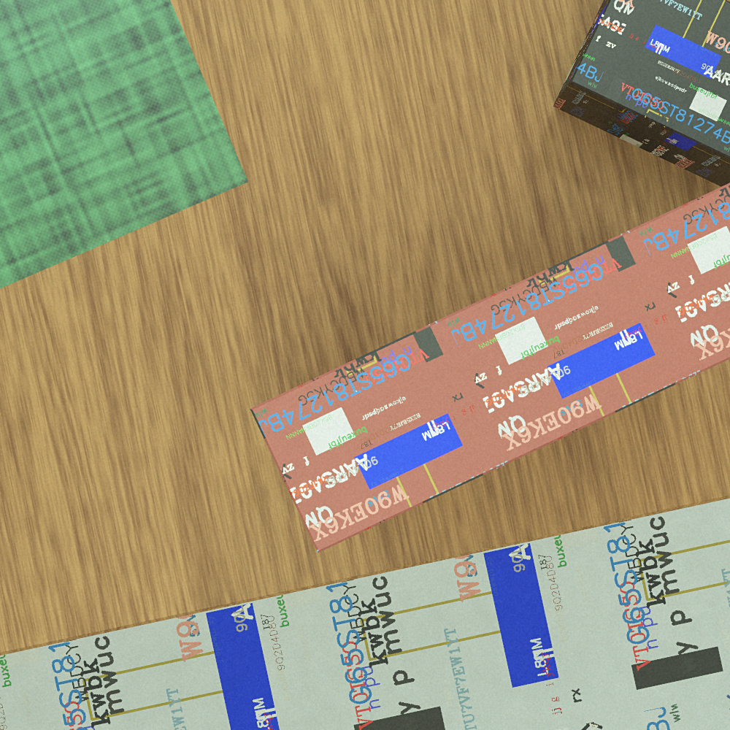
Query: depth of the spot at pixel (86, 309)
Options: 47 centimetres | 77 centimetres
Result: 77 centimetres
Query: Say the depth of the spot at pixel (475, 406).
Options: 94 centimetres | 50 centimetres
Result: 50 centimetres
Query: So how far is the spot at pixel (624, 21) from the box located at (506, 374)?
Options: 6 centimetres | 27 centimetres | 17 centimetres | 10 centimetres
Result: 27 centimetres
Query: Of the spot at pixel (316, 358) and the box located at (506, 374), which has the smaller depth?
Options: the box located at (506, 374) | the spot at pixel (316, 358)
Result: the box located at (506, 374)
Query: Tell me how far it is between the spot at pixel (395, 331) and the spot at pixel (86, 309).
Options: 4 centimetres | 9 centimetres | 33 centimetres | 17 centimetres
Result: 17 centimetres
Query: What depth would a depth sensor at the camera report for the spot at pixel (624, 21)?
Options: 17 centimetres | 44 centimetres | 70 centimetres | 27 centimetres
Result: 70 centimetres
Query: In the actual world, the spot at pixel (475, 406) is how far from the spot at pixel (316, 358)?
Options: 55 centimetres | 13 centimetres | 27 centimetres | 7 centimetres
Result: 27 centimetres
